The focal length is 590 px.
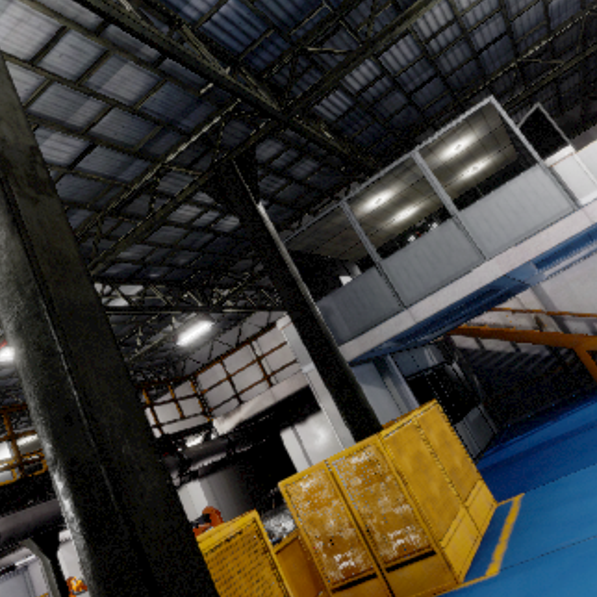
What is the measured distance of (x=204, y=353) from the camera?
98.0 feet

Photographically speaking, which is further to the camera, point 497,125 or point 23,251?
point 497,125

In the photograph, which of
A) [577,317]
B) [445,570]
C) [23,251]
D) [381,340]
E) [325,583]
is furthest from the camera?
[577,317]

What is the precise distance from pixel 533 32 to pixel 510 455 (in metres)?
11.4

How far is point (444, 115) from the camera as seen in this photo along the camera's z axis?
715 inches

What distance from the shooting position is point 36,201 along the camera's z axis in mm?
3455

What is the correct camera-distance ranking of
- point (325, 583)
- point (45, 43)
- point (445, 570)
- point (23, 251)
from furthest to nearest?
point (325, 583) → point (445, 570) → point (45, 43) → point (23, 251)

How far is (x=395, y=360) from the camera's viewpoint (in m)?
18.1

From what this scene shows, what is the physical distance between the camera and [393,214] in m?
17.4

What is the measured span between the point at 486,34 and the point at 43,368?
14764 mm

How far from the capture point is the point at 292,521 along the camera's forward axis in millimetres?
18858

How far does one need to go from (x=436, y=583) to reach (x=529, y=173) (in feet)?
26.3

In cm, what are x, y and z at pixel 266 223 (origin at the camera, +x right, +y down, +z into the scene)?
(-67, -148, 1126)

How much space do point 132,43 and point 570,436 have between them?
45.3 ft

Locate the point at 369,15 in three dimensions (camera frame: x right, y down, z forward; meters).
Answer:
(1.25, -5.15, 10.47)

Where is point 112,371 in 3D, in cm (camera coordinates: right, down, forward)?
(-106, 40, 329)

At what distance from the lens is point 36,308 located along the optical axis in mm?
3182

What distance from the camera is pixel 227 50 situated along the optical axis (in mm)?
10275

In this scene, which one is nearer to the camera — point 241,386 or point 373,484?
point 373,484

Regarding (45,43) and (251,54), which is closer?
(45,43)

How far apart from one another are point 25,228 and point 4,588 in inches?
1471

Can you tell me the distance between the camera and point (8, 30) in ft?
24.7

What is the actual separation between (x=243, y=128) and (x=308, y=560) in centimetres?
865
